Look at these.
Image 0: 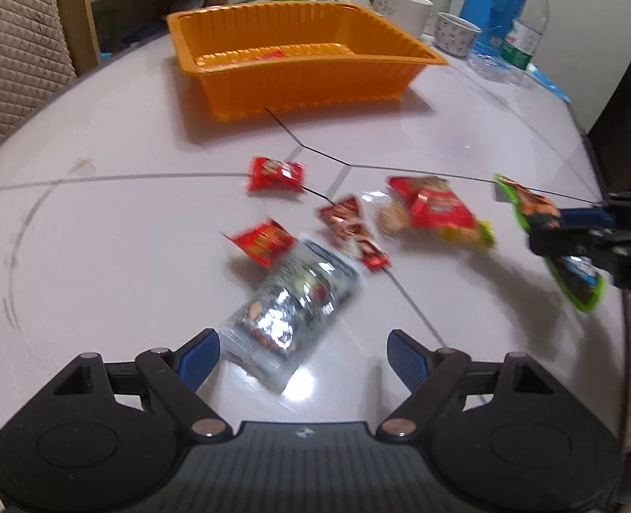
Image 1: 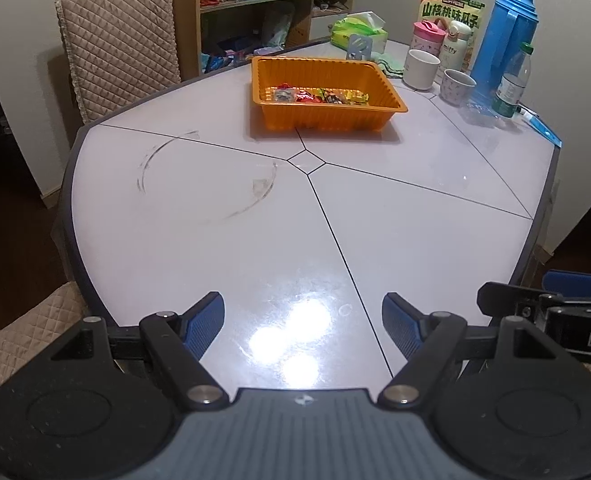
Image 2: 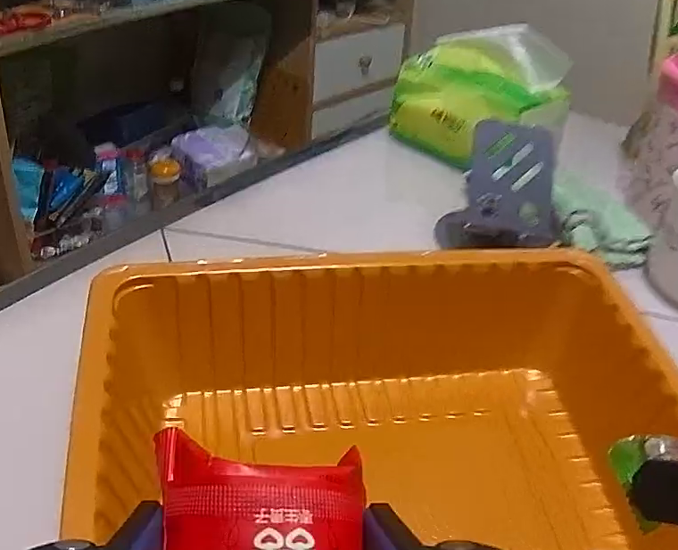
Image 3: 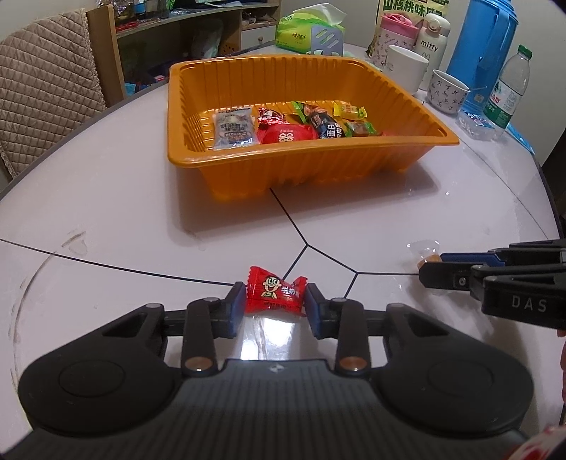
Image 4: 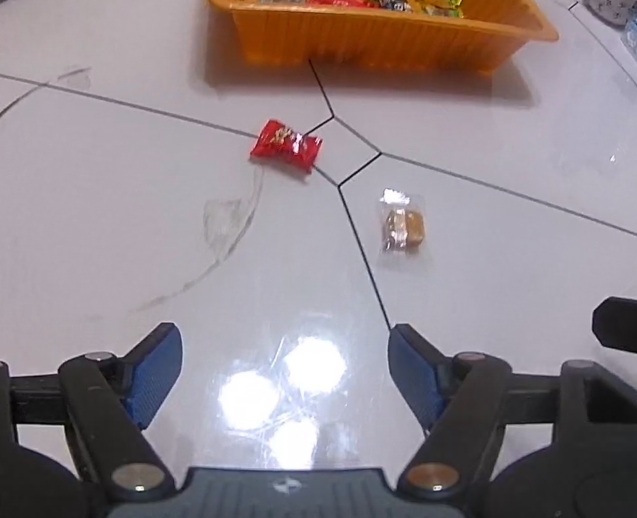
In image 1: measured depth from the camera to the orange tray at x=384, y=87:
608 millimetres
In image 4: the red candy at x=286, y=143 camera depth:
308 millimetres
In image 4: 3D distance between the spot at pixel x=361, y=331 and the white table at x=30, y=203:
217 millimetres
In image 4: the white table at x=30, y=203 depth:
280 millimetres
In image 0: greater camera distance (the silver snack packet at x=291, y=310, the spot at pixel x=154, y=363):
the silver snack packet at x=291, y=310
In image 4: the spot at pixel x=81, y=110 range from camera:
324 millimetres
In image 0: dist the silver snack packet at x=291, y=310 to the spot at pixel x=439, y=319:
103 millimetres
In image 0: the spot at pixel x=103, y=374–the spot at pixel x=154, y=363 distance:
17 millimetres
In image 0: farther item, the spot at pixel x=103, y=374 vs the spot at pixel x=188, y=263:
the spot at pixel x=188, y=263
